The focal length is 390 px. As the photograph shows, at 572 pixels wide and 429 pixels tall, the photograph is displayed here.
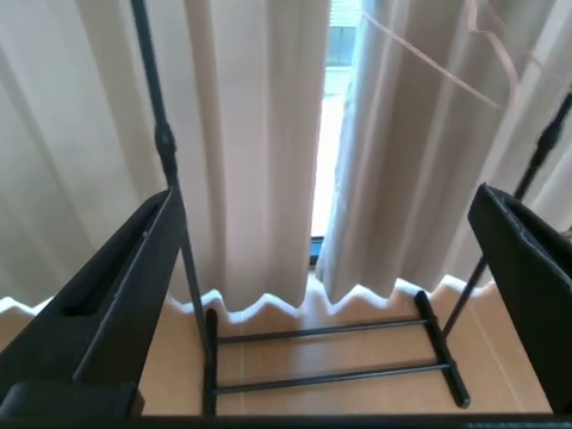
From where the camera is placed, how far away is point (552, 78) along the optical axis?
0.923 metres

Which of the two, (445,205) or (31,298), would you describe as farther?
(31,298)

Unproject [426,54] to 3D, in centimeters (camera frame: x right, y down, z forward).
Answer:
(30.3, -34.7, 83.0)

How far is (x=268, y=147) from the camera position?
98.7cm

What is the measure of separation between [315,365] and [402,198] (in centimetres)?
59.7

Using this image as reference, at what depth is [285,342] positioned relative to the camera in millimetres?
1300

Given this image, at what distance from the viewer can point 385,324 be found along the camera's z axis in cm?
133.9

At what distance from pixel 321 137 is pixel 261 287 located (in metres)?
0.598

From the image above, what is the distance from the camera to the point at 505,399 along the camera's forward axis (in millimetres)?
1166

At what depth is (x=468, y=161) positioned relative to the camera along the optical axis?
1037 millimetres

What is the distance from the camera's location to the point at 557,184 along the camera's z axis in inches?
44.04

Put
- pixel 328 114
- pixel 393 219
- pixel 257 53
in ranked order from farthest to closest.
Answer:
1. pixel 393 219
2. pixel 328 114
3. pixel 257 53

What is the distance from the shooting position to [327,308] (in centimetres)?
139.9

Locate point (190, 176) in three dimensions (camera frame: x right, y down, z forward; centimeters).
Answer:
(-24.1, -9.6, 100.3)

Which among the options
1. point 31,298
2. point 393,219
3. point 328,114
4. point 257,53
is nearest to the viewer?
point 257,53

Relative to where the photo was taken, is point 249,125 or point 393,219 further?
point 393,219

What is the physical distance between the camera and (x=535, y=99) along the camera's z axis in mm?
974

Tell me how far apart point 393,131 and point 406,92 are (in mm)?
108

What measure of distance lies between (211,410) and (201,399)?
0.048 meters

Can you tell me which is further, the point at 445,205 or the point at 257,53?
the point at 445,205

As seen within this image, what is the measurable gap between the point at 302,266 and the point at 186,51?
71.0 cm

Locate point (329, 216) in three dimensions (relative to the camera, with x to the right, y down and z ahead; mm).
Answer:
(131, 5, 1161)

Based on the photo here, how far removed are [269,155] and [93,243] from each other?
56.3cm
